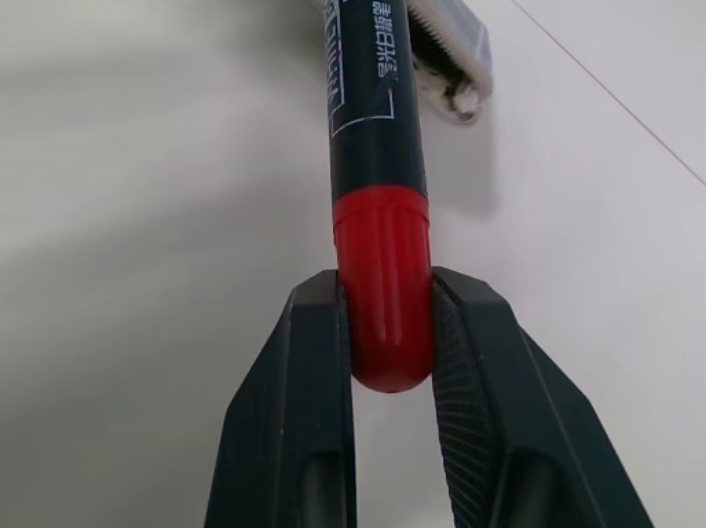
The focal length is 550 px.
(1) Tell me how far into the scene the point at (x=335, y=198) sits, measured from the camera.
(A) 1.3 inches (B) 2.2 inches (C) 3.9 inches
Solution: C
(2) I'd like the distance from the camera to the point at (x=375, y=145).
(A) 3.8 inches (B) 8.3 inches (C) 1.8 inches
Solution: A
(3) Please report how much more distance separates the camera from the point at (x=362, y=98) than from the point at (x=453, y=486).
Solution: 0.9 inches
